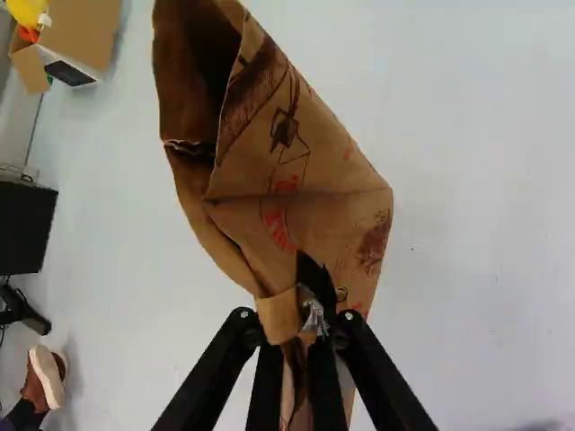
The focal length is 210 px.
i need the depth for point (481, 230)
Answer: 602 mm
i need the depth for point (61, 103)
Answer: 1347 mm
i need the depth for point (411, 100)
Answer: 694 mm
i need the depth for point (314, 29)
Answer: 830 mm
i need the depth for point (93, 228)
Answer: 1122 mm
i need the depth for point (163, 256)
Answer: 948 mm
